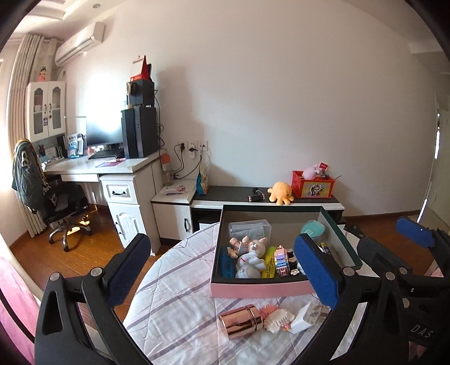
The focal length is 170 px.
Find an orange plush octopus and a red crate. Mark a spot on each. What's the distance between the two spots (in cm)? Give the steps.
Orange plush octopus: pixel (280, 192), depth ≈ 118.5 cm
Red crate: pixel (313, 187), depth ≈ 123.1 cm
Gap in the image plane ≈ 30.7 cm
Depth gap = 123.1 − 118.5 = 4.6 cm
Straight-line distance = √(gap in the image plane² + depth gap²) = √(30.7² + 4.6²) = 31.0 cm
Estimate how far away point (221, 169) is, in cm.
145.3
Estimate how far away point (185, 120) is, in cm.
133.2
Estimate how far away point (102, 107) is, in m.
1.321
